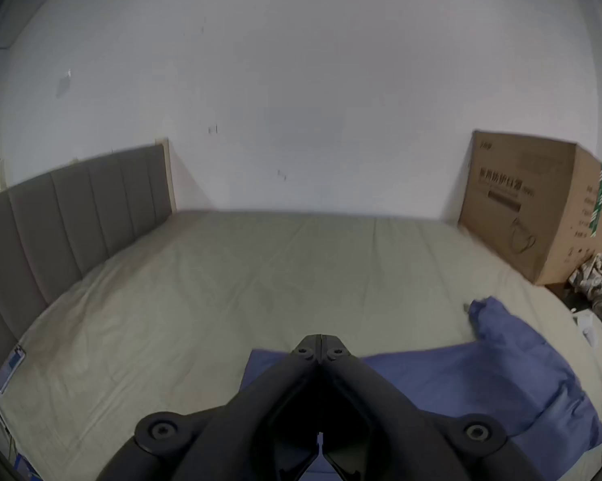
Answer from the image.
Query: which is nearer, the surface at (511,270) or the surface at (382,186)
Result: the surface at (511,270)
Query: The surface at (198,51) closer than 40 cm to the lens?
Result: no
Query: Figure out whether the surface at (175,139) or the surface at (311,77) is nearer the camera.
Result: the surface at (311,77)
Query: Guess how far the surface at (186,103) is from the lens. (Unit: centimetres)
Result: ~90.6 cm
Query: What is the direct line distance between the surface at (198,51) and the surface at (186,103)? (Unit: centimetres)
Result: ~27.0 cm
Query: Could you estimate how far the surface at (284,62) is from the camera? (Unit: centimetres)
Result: ~80.3 cm
